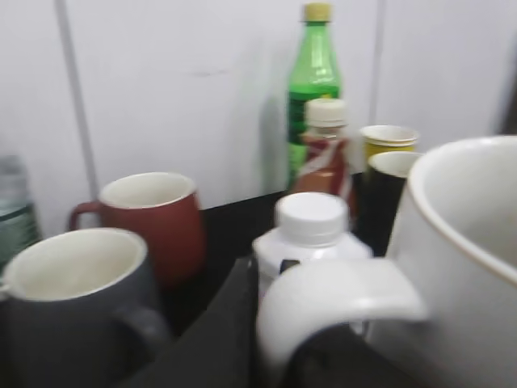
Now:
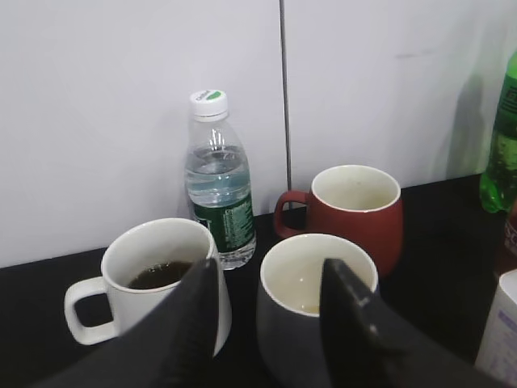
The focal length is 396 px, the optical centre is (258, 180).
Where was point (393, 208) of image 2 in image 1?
[182, 204]
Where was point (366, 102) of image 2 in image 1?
[171, 116]
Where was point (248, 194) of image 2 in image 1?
[26, 207]
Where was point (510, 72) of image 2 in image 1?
[291, 88]
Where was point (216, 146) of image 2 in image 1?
out of view
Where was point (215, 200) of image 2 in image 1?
out of view
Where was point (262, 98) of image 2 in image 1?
[51, 105]
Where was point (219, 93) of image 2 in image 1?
out of view
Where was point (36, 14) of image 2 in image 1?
out of view
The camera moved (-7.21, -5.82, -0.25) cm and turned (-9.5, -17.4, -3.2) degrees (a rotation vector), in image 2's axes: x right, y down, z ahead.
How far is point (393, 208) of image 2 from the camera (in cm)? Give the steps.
Same point in image 1: (182, 204)
Lens distortion: small
Without the rotation = (182, 204) rotated by (9.5, 17.4, 3.2) degrees = (304, 137)
Parallax in x = 304 - 393 = -89 px
Pixels from centre = 304 - 258 = 46 px
Depth = (focal length * move right - pixels from centre * move ahead) / parallax = (396 * (-7.21) - 46 * (-0.25)) / (-89) = (-2855.16 - (-11.5)) / (-89) = -2843.66 / (-89) = 32.0 cm
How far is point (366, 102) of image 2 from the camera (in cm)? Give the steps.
Same point in image 1: (171, 116)
Lens distortion: small
Without the rotation = (171, 116) rotated by (9.5, 17.4, 3.2) degrees = (298, 46)
Parallax in x = 298 - 366 = -68 px
Pixels from centre = 298 - 258 = 40 px
Depth = (focal length * move right - pixels from centre * move ahead) / parallax = (396 * (-7.21) - 40 * (-0.25)) / (-68) = (-2855.16 - (-10)) / (-68) = -2845.16 / (-68) = 41.8 cm
